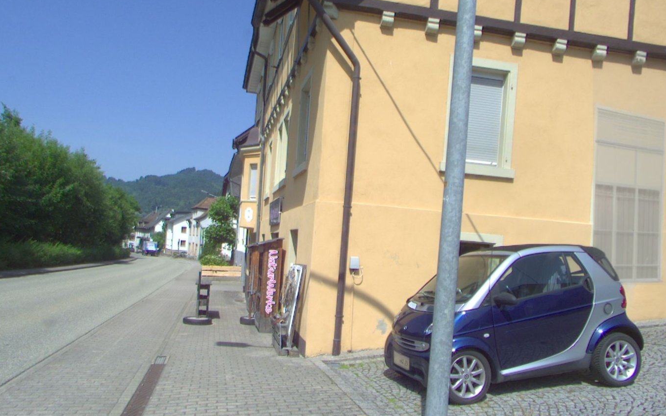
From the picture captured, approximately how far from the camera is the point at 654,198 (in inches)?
346

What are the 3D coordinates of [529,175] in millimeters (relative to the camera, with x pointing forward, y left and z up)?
(8384, -3225, 503)

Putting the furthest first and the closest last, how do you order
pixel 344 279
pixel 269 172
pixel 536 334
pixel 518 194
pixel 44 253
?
pixel 44 253 > pixel 269 172 > pixel 518 194 > pixel 344 279 > pixel 536 334

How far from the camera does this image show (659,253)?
8.85m

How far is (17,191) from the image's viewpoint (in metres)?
30.6

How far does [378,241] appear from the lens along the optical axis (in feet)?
25.1

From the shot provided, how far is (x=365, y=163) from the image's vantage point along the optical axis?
304 inches

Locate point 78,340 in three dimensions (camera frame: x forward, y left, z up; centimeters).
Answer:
(751, 421, -209)

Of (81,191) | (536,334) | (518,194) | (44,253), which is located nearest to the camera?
(536,334)

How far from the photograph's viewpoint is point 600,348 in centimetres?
533

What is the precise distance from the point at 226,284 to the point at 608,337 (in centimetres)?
2137

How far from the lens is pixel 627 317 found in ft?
17.7

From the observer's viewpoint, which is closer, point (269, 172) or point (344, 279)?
point (344, 279)

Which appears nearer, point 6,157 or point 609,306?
point 609,306

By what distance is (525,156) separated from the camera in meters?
8.42

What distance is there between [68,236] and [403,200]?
43.1 meters

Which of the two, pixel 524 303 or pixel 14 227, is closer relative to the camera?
pixel 524 303

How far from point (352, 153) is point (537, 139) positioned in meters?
3.23

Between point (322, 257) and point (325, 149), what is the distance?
62.6 inches

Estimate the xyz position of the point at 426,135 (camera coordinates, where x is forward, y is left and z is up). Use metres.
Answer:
(8.01, -1.47, 1.10)

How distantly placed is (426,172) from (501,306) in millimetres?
3239

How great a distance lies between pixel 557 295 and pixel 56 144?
43.7m

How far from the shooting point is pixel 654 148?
29.6 ft
